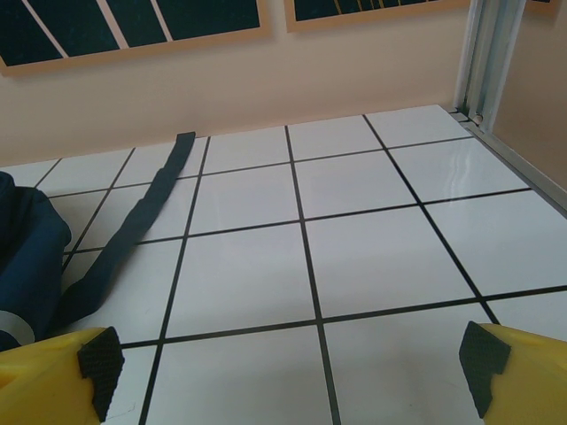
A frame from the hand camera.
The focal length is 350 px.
### How big is the sideways gap from the hand to the loose dark strap at (143, 213), and which way in cm?
Left by 13.4 cm

### How far in front of the end effector tip, along its axis, is the loose dark strap at (143, 213) in cm?
22.4 cm

